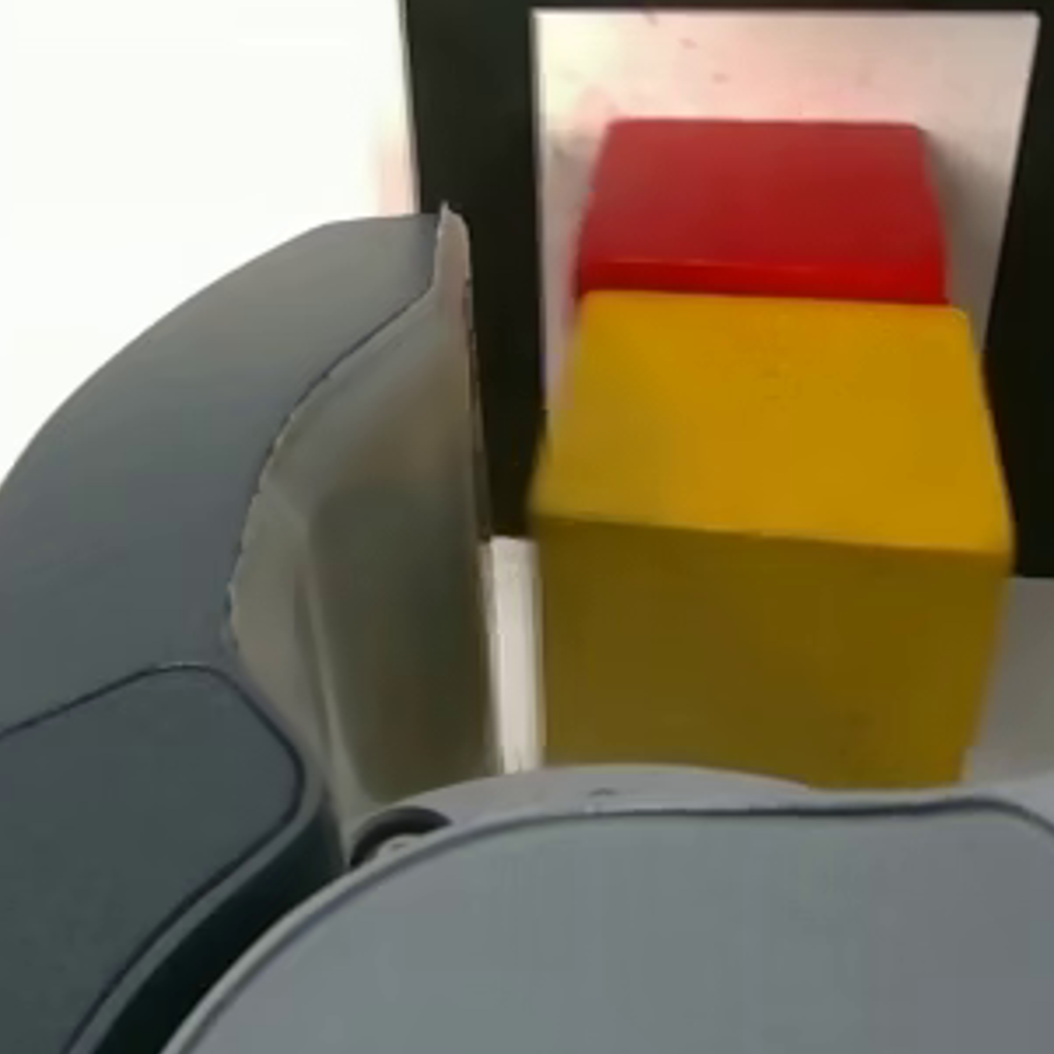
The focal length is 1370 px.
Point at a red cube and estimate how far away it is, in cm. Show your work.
Position in the image: (817, 211)
Edges: (590, 209), (937, 213)
Apparent span = √((937 − 590)² + (213 − 209)²) = 347 px
Real span ≈ 3.9 cm
Distance from the camera = focal length × real span ÷ apparent span = 1370 × 3.9 ÷ 347 = 15.4 cm
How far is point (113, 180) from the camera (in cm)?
20.3
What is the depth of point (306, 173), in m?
0.196
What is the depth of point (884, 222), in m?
0.152
